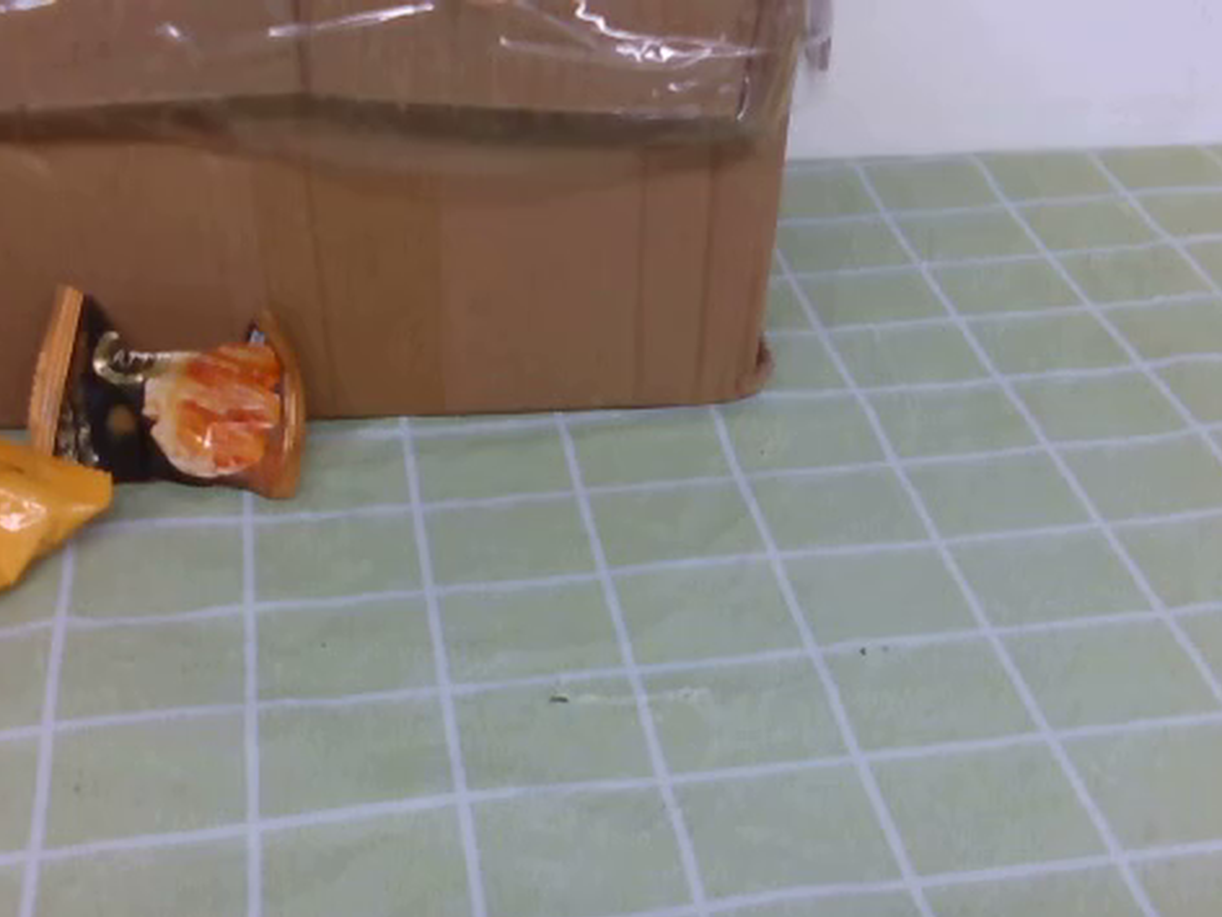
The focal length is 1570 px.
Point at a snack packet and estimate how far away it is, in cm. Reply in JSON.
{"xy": [185, 415], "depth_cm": 46.1}
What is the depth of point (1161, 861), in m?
0.369
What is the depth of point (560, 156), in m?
0.437
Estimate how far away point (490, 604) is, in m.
0.433
